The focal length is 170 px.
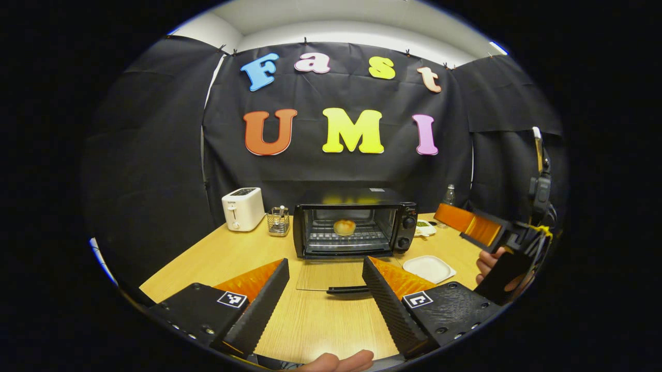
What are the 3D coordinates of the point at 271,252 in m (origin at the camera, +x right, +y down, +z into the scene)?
(-0.173, 0.216, 0.441)

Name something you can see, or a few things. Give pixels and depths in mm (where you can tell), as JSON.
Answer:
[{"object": "wire holder", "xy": [278, 221]}, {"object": "white plate", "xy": [430, 267], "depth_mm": 336}, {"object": "electric oven", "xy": [354, 222]}, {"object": "wooden table", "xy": [232, 259], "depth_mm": 376}, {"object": "glass oven door", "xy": [331, 274]}, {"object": "white toaster", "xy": [241, 208], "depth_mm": 518}]

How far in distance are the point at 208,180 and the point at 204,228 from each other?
0.31 metres

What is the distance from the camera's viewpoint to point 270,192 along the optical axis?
2.692 feet

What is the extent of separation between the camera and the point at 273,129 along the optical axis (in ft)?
2.52

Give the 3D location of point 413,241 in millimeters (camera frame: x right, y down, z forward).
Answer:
(293, 205, 494)

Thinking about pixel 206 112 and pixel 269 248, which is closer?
pixel 269 248

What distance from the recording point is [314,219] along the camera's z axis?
0.58 metres

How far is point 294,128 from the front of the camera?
0.77 meters

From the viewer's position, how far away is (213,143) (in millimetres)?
707

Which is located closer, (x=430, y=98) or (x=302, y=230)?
(x=302, y=230)

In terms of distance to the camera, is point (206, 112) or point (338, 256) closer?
point (338, 256)

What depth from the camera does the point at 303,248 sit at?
1.339ft

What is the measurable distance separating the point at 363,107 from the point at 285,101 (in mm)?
419

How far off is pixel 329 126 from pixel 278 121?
26.7 cm

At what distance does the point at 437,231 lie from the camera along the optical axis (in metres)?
0.54

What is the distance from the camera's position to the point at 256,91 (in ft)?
2.32

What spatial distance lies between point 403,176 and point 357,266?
0.62 metres
